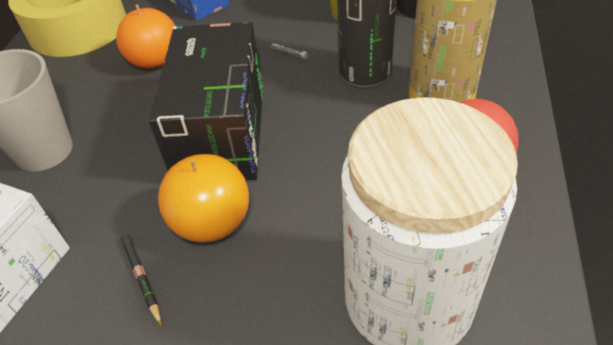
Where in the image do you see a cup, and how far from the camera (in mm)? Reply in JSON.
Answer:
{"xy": [26, 113], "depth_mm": 436}

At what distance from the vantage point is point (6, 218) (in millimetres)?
364

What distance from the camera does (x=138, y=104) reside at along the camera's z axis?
1.772ft

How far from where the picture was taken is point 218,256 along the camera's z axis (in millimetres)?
414

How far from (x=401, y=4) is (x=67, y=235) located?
418mm

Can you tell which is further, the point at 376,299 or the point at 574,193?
the point at 574,193

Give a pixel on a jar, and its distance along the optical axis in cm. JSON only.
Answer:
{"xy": [422, 221], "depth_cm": 24.5}

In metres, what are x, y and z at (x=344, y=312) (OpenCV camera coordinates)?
(0.026, 0.097, 0.376)

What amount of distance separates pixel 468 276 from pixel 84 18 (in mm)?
489

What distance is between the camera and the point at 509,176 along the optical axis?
252 millimetres

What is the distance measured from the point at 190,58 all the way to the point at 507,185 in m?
0.30

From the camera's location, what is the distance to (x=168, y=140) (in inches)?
16.70

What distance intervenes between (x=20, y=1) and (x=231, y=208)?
0.39 meters

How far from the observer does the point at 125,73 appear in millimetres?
574

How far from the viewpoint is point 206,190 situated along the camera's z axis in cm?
38.3

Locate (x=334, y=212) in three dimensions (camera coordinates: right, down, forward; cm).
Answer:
(2.3, 3.2, 43.5)

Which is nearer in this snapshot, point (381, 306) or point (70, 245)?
point (381, 306)

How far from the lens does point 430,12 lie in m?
0.43

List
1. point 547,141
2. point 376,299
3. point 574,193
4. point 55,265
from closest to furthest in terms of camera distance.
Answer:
point 376,299
point 55,265
point 547,141
point 574,193

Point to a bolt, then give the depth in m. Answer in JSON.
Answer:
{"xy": [291, 51], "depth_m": 0.571}
